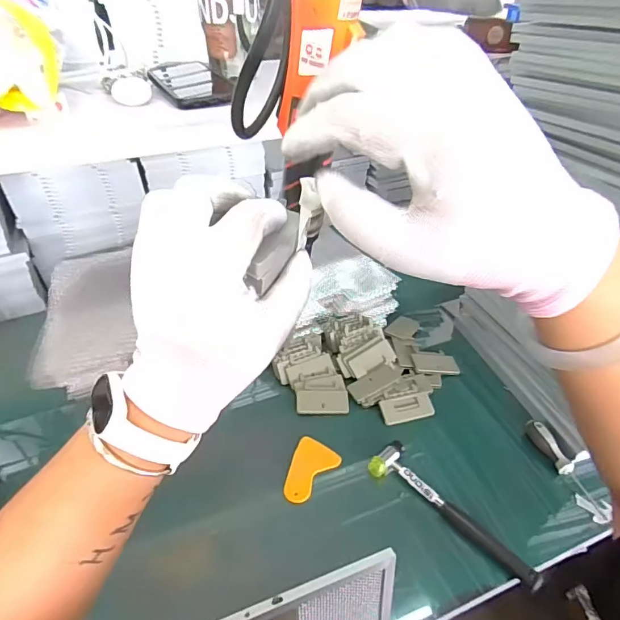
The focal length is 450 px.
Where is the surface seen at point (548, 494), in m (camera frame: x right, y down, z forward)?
(0.381, 0.295, 0.722)

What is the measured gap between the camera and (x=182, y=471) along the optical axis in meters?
0.723

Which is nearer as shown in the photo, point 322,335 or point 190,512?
point 190,512

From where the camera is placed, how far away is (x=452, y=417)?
3.108 feet

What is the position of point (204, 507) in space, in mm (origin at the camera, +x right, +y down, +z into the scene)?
(-164, 308, 705)

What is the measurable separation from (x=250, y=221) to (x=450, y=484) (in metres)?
0.907

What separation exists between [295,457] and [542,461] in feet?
1.267

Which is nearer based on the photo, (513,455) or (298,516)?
(298,516)

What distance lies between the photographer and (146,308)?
0.270 metres

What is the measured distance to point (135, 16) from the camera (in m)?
0.821

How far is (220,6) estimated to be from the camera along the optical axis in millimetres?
590

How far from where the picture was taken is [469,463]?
91.3 centimetres

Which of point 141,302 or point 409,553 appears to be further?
point 409,553

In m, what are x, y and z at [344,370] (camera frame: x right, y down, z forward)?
(0.062, 0.107, 0.802)

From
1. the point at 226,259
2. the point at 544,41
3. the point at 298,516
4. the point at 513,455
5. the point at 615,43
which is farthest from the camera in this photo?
the point at 513,455

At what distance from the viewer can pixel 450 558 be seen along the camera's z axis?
1.957 ft

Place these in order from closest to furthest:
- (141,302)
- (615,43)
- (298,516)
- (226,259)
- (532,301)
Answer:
(532,301)
(226,259)
(141,302)
(615,43)
(298,516)

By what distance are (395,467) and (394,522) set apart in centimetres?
7.4

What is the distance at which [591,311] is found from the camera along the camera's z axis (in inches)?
8.71

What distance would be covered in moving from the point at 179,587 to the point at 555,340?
653 millimetres

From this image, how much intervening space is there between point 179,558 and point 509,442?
0.578 metres

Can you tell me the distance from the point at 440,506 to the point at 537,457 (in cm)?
21.3

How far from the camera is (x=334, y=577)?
39.2 cm
